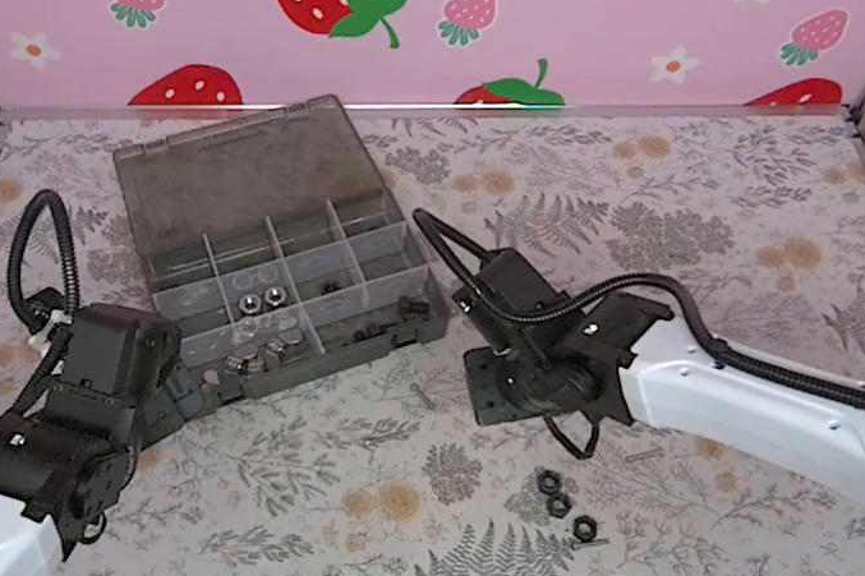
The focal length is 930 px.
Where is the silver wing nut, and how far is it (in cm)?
(247, 364), 98.2 cm
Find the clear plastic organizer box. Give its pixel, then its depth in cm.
(283, 252), 102.2 cm
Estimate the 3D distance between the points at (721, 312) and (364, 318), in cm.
40.1
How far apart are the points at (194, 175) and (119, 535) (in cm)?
45.6
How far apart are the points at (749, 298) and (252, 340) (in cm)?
56.0
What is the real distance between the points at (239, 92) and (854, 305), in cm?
79.5
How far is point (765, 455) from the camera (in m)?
0.545
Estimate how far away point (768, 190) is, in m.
1.157
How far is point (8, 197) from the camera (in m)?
1.148
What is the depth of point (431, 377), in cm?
99.2
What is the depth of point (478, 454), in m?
0.938
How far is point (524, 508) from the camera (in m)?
0.901
